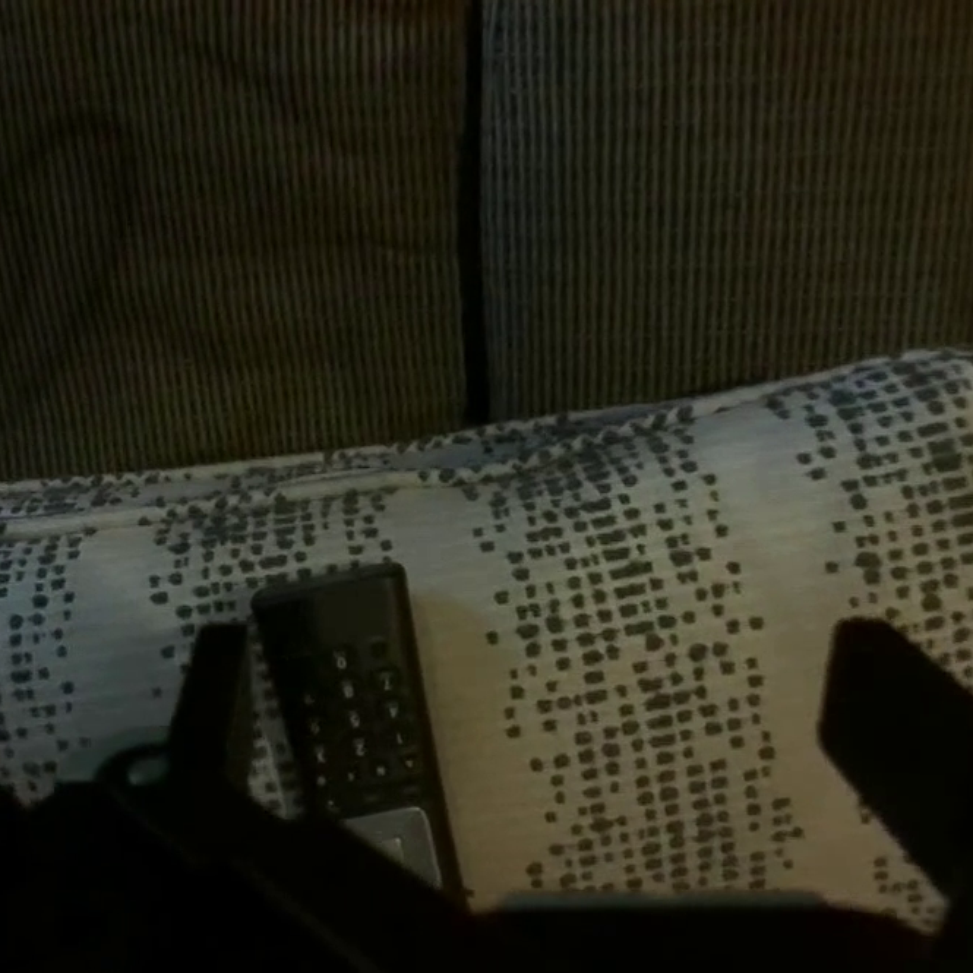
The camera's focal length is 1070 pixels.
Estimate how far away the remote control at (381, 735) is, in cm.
35.2
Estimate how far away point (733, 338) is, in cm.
47.7
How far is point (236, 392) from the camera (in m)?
0.524
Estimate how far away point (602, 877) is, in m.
0.365
